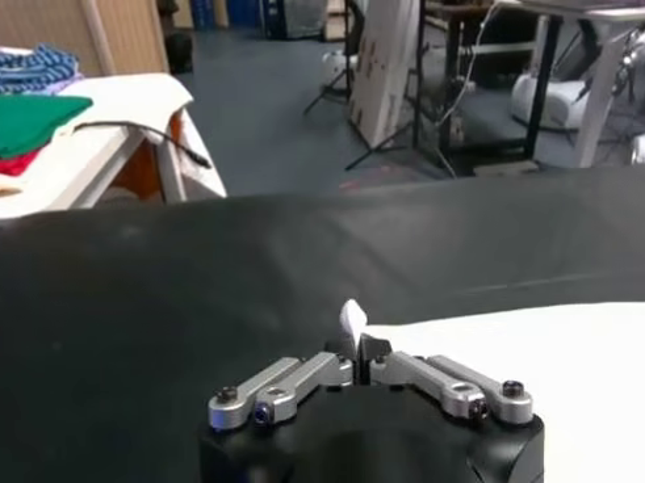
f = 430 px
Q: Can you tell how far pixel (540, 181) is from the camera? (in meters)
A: Roughly 0.403 m.
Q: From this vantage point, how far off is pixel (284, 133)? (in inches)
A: Looks like 113.5 in.
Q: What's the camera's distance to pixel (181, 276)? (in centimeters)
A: Estimated at 32.1 cm.
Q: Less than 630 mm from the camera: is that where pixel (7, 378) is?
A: yes
